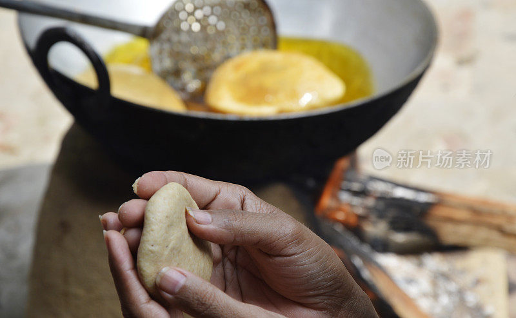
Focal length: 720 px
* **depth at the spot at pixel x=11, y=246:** 35 inches
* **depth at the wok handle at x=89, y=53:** 22 inches
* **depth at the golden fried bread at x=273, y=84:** 28 inches
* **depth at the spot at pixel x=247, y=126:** 23 inches
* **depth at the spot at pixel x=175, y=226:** 15 inches
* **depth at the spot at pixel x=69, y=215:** 29 inches
